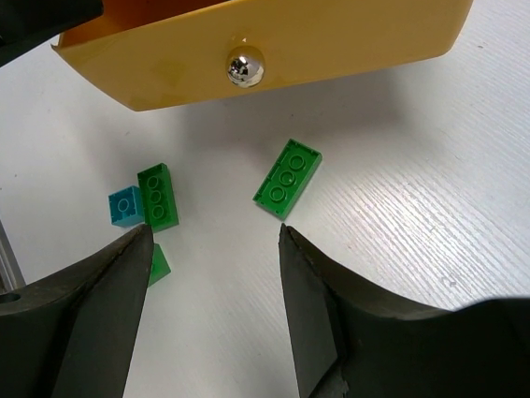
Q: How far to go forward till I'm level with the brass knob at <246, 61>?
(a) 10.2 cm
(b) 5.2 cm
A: (a)
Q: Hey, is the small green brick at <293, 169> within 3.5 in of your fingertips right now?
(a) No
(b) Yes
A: (a)
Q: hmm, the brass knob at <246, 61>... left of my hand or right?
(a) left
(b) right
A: (b)
